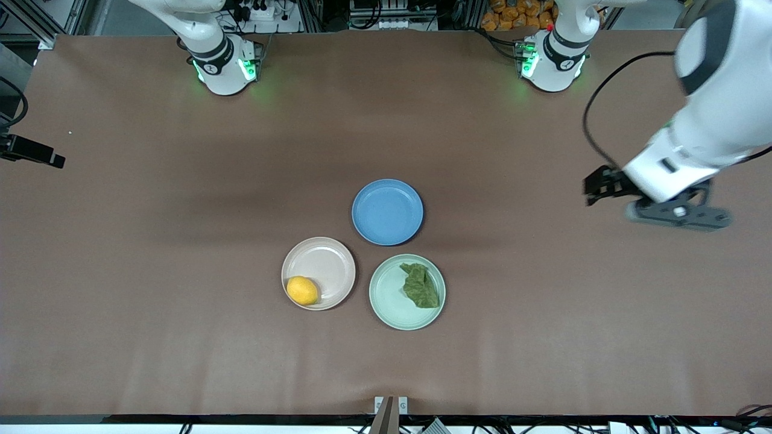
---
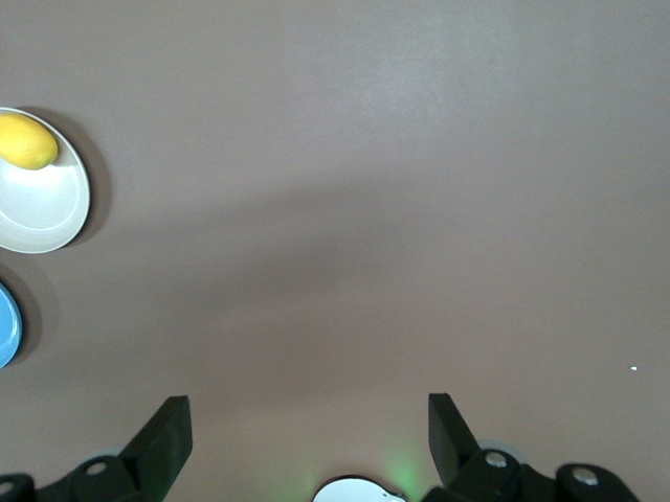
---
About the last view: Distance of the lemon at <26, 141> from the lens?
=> Around 494 millimeters
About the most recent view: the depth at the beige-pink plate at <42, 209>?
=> Around 573 millimeters
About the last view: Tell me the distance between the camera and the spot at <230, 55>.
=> Around 514 millimeters
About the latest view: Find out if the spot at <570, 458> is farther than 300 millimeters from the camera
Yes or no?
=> Yes
